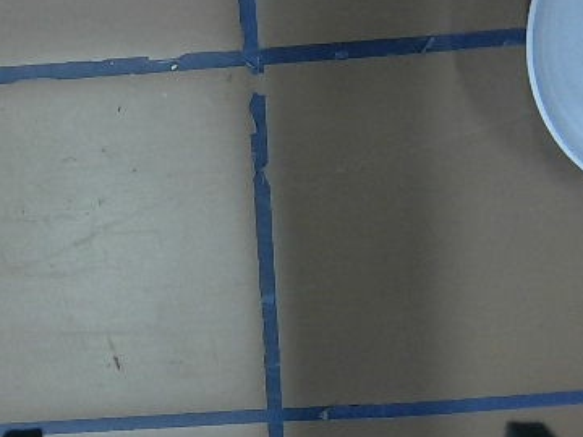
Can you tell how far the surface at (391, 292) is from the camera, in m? 0.500 metres.
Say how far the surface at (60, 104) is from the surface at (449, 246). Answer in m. 0.262 metres.
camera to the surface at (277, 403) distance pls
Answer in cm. 51.7 centimetres.
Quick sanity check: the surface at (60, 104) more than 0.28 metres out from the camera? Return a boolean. True
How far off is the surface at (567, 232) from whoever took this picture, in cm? 49.7 centimetres.
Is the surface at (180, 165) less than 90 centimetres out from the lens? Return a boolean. True
